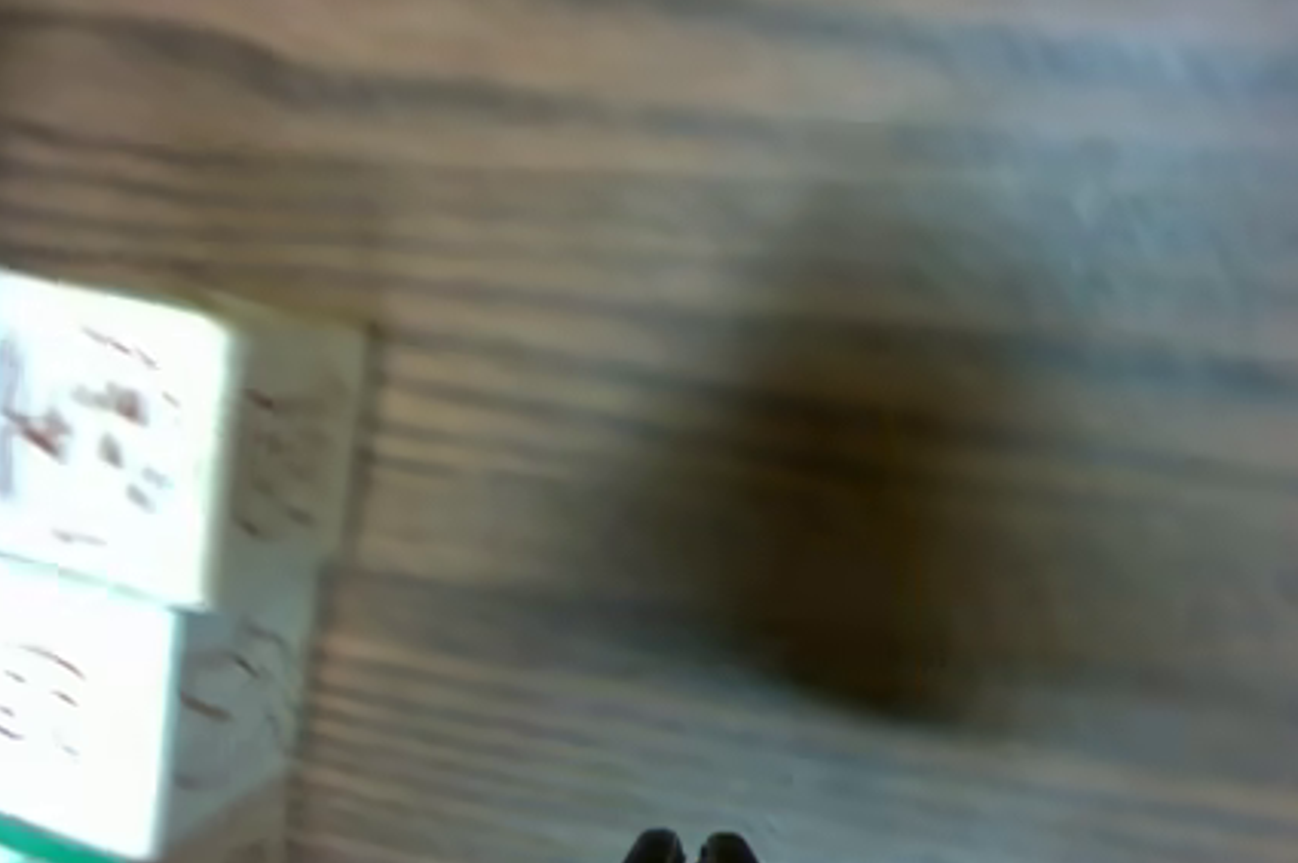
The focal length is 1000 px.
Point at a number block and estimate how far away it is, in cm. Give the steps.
Location: (160, 408)
Opposite edges: (138, 588), (173, 300)
Span in pixels = √((173 - 138)² + (588 - 300)²) = 290 px
Physical span ≈ 3.0 cm
Depth = focal length · physical span / span in pixels = 1000 · 3.0 / 290 = 10.3 cm
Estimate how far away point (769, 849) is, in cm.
12.4
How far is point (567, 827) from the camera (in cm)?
13.0
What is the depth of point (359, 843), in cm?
13.7
